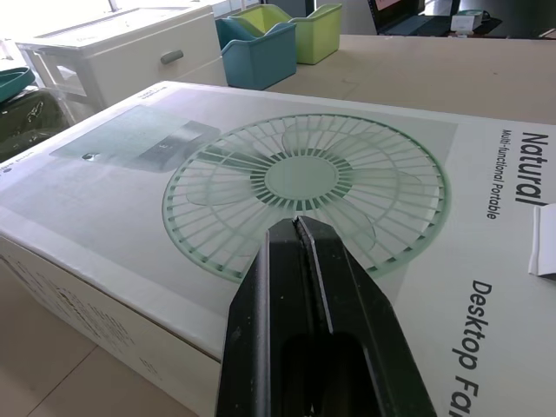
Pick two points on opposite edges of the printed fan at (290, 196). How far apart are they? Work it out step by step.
Real span: about 10.7 cm
Edges: (162, 202), (448, 190)
Span in pixels = sqrt((448 - 162)^2 + (202 - 190)^2) = 286 px
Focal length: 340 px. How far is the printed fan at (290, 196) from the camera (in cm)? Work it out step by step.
Depth = focal length * real span / span in pixels = 340 * 10.7 / 286 = 12.7 cm
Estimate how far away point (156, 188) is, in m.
0.141
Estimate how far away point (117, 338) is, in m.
0.140
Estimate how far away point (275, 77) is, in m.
0.450
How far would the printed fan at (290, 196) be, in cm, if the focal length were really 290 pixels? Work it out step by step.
Depth = focal length * real span / span in pixels = 290 * 10.7 / 286 = 10.8 cm
